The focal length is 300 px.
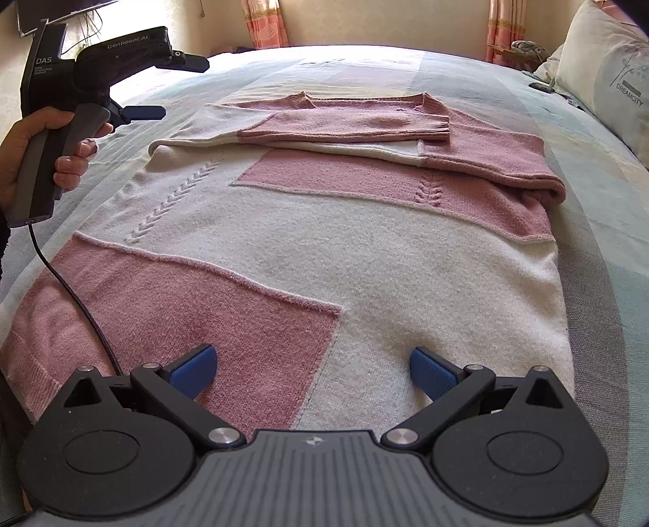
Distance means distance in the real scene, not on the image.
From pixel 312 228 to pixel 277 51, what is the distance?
53.05 inches

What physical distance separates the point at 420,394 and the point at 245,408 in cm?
8.5

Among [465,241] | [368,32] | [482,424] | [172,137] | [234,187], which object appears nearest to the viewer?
[482,424]

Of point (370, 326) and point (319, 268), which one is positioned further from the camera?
point (319, 268)

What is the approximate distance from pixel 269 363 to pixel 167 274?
10.4cm

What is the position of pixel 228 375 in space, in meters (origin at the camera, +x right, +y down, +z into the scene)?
(-0.045, 0.050, 0.147)

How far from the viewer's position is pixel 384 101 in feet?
1.28

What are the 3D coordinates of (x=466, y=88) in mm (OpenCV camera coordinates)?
(317, -398, 481)

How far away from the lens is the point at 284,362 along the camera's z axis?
0.495 feet

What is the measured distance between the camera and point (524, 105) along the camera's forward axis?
0.44 m

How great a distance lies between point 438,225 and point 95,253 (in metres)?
0.29

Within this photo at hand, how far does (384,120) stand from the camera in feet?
1.04

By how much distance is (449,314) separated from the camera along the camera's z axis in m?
0.16

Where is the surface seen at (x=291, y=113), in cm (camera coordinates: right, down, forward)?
(-3.0, -22.0, 35.9)

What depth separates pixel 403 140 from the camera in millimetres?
287

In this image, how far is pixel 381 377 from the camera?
5.54 inches

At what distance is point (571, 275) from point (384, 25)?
249.8cm

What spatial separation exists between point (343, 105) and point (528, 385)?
449mm

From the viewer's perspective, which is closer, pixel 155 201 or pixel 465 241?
pixel 465 241

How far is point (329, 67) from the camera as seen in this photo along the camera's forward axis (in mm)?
635

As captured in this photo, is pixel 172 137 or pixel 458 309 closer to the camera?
pixel 458 309

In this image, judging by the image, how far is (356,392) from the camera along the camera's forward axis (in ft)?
0.45

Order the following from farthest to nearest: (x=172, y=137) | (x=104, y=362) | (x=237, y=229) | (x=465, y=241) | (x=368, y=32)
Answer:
1. (x=368, y=32)
2. (x=172, y=137)
3. (x=237, y=229)
4. (x=465, y=241)
5. (x=104, y=362)
